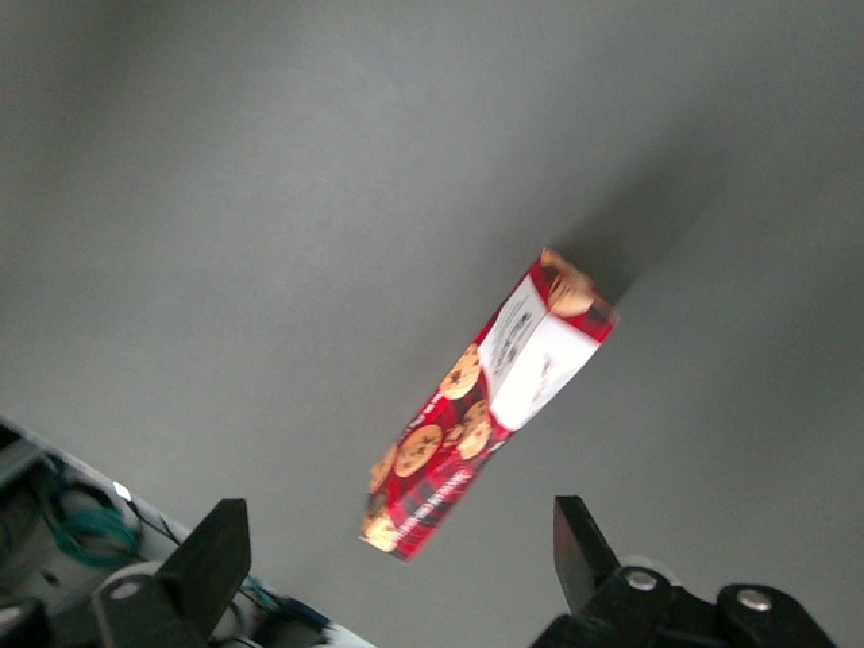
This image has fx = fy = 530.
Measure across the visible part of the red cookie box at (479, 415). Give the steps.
Real size ≈ 23.7 cm
Edges: (376, 547), (586, 278)
Size in the image = √((586 - 376)² + (547 - 278)²) = 341 px
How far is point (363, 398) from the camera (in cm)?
43.1
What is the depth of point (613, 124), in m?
0.34
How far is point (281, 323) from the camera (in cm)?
41.3
